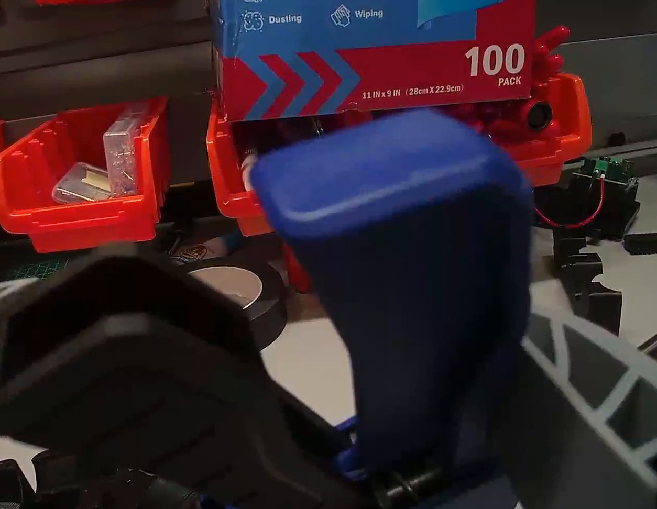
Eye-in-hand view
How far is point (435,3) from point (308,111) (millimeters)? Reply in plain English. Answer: I get 90 millimeters.
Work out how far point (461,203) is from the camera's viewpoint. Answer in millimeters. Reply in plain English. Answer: That's 58 millimeters.
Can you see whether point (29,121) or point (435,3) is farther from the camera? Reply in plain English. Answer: Point (29,121), it's more distant.
